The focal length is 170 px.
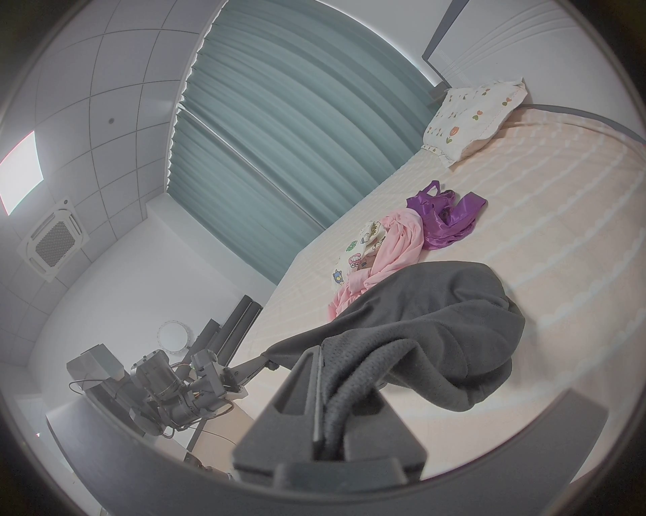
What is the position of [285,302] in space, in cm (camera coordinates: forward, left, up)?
(101.4, 22.4, -26.8)

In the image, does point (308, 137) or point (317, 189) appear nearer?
point (308, 137)

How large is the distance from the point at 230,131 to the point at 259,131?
0.388 meters

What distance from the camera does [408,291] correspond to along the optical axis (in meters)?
0.290

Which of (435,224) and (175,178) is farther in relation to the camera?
(175,178)

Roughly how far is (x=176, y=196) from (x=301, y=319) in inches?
130.31

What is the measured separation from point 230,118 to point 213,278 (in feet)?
7.689

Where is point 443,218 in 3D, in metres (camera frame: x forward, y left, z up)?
(0.357, -0.288, 0.095)

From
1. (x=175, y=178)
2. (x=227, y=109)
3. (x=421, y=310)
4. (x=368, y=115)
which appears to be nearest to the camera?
(x=421, y=310)

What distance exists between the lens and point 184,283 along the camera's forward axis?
2.330 m

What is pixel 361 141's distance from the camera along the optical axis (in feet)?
4.318

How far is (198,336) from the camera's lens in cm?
215.9

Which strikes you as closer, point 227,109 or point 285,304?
point 285,304

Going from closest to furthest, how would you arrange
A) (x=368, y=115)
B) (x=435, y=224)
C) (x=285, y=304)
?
(x=435, y=224), (x=285, y=304), (x=368, y=115)

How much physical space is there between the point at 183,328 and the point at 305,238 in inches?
89.58

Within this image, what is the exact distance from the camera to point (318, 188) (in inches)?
67.70

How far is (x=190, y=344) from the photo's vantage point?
2.041 meters

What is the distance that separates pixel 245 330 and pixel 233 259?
1218 mm

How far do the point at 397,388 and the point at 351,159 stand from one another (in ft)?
5.413

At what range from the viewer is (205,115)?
1.406 metres

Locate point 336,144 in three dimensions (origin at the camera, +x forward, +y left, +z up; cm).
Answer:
(139.0, -12.4, 101.3)

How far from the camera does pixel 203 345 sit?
195.8 centimetres

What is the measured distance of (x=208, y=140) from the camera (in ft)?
5.323
